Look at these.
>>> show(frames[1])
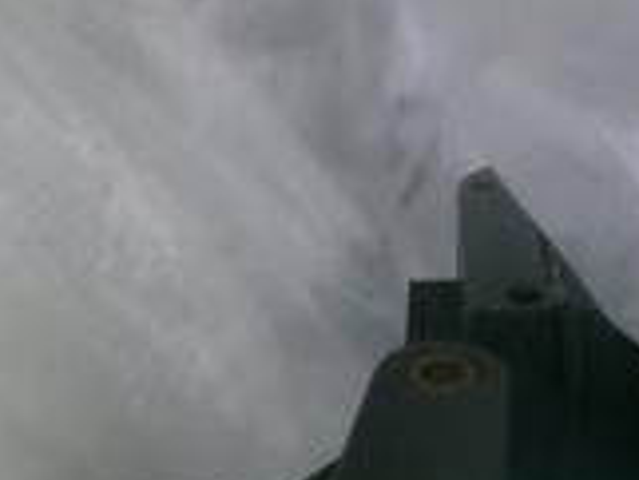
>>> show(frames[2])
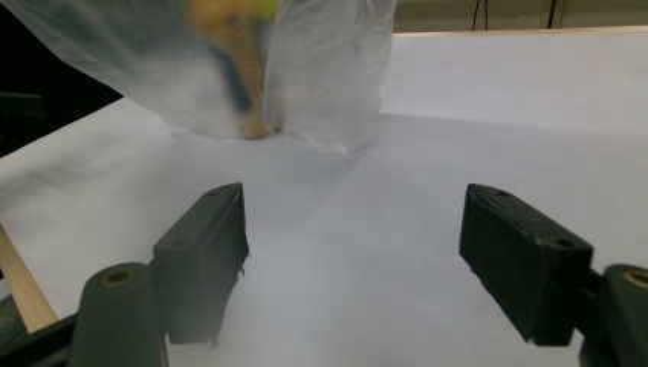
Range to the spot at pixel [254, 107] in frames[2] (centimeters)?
The camera is 32.6 cm from the spot at pixel [254, 107] in frames[2].
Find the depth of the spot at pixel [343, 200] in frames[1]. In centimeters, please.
The depth is 14.2 cm.
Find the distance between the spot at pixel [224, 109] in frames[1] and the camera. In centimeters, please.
Roughly 14.9 cm.
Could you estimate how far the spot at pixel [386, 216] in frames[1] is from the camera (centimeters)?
Roughly 14.0 cm.
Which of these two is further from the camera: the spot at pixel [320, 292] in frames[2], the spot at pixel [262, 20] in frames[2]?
That would be the spot at pixel [262, 20] in frames[2].
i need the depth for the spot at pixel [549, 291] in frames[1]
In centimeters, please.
I'd estimate 8.1 cm.
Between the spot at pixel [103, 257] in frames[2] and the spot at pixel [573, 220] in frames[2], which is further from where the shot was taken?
That would be the spot at pixel [103, 257] in frames[2].
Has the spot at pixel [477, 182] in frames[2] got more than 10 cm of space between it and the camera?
Yes.
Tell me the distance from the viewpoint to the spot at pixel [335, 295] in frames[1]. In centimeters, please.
Depth: 13.8 cm.
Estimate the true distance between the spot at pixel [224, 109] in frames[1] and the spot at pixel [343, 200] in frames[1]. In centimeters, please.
About 2.6 cm, straight-line.
